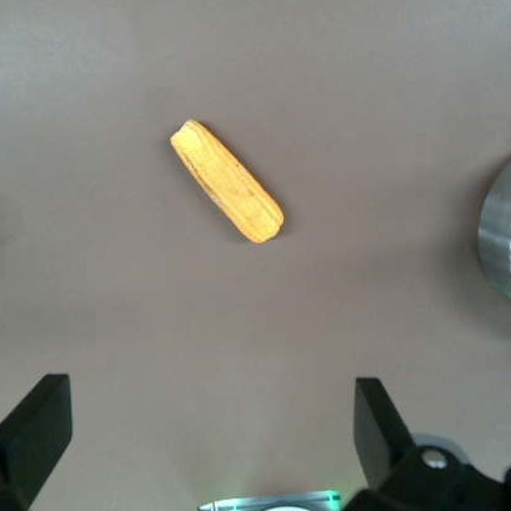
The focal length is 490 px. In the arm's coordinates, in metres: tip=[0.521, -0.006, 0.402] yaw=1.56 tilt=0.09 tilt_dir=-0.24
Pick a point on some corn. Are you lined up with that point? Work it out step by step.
Corn: at (239, 195)
Where the gripper would land: (242, 199)
Gap right in the image ≈ -0.003 m
Gap up in the image ≈ 0.005 m
Image right, in the arm's axes = (cos(yaw), sin(yaw)) = (cos(1.56), sin(1.56)) = (0.011, 1.000)
Image up, in the arm's axes = (-sin(yaw), cos(yaw)) = (-1.000, 0.011)
Move = gap right · image right + gap up · image up = -0.003 · (0.011, 1.000) + 0.005 · (-1.000, 0.011) = (-0.005, -0.003) m
Target = tip + move = (0.521, -0.006) + (-0.005, -0.003) = (0.516, -0.009) m
Distance to move = √((-0.005)² + (-0.003)²) = 0.006 m
Lined up (within 0.02 m)? 0.006 < 0.02, so yes
